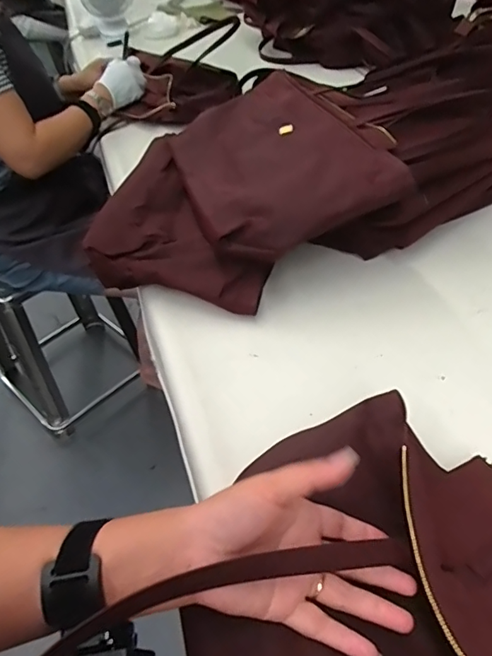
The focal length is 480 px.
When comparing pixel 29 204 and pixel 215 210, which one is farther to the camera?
pixel 29 204

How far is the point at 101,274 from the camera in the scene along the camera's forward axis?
584 mm

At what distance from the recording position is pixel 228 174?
0.65m

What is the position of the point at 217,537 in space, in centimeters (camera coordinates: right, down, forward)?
(-1.7, 12.5, 28.8)

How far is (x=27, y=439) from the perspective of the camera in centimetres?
134.4

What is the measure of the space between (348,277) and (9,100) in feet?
2.04

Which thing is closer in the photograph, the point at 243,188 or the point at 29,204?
the point at 243,188

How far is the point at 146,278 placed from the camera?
585 mm

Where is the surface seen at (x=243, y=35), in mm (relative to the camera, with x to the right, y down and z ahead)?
(-7, -707, 1169)

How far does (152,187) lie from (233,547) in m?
0.54

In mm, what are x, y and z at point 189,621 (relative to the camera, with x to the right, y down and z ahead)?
(-35, 182, 300)

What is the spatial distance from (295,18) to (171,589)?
4.276 feet

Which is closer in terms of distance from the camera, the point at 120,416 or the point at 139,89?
the point at 139,89

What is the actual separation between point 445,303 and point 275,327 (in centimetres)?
20.2

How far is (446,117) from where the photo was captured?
604 mm

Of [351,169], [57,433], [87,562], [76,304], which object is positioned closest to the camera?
[87,562]

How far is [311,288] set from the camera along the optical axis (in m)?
0.59

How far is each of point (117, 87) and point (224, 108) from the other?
0.35 m

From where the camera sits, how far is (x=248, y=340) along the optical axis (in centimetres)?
54.0

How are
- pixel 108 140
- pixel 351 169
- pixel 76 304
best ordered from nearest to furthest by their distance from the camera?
pixel 351 169, pixel 108 140, pixel 76 304

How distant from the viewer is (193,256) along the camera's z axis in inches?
23.24

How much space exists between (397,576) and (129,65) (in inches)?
42.14

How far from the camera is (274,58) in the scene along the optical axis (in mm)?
1356
